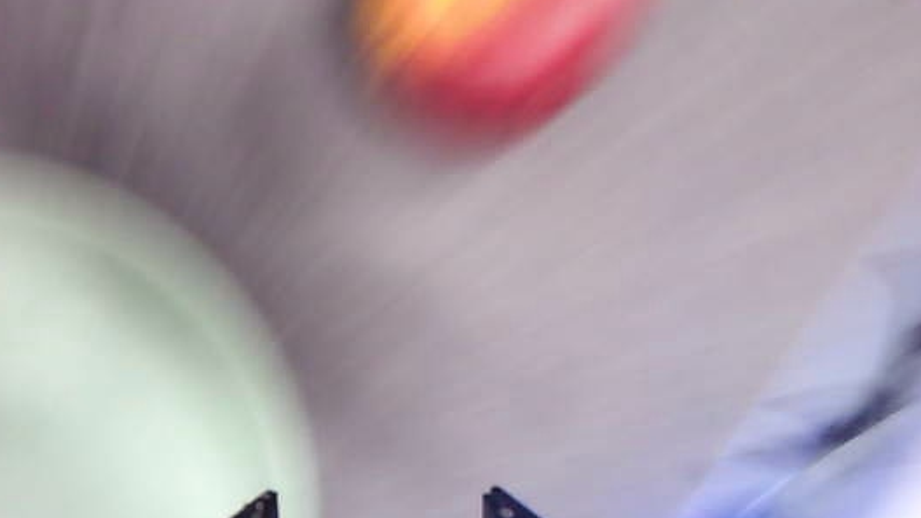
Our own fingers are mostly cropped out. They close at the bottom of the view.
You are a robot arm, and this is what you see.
(1) How far is the apple @ 501,27 displaced sideways from the gripper fingers?
A: left by 32 mm
B: right by 32 mm
Solution: B
(2) Question for the scene: gripper goes 90 mm ahead in its facing direction — is the apple @ 501,27 still beyond it?
A: Yes
B: No
Solution: A
